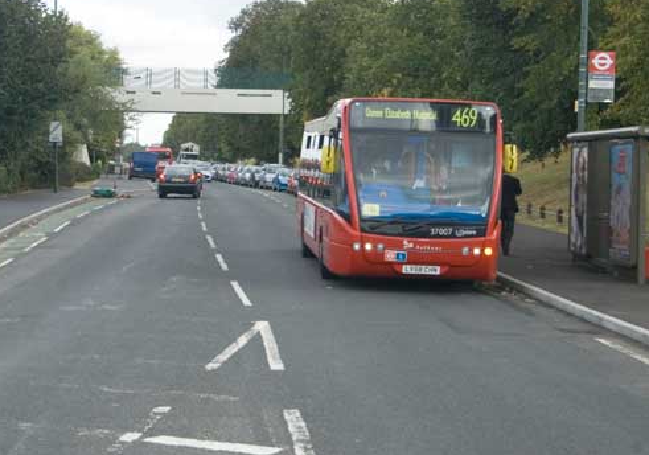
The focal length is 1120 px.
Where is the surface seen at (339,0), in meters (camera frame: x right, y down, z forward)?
(1.00, -15.61, 77.53)

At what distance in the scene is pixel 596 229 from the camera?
1984cm

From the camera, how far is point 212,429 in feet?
25.2

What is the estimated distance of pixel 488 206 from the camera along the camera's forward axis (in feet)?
55.4

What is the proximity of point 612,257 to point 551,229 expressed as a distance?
12.7 metres

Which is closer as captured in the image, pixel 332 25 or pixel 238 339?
pixel 238 339

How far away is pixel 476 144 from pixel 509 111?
20.9 m

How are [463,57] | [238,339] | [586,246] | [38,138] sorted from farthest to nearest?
1. [38,138]
2. [463,57]
3. [586,246]
4. [238,339]

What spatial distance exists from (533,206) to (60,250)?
70.3ft

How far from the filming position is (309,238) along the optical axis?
2119 cm

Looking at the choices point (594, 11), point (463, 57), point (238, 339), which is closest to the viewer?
point (238, 339)

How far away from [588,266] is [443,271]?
196 inches

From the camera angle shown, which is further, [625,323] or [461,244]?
[461,244]

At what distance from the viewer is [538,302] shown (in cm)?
1655

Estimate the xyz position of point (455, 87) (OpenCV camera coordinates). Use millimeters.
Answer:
(5670, -6044, 48874)

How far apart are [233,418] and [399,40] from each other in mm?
44411

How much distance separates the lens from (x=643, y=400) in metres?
9.27

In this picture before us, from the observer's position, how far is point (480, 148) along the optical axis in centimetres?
1731

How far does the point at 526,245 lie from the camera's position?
25.6 metres

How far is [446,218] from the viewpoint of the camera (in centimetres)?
1674

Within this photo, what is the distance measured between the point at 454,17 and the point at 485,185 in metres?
31.0

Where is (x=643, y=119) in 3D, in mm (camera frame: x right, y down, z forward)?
(6171, -2087, 21929)

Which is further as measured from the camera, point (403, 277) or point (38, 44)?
point (38, 44)
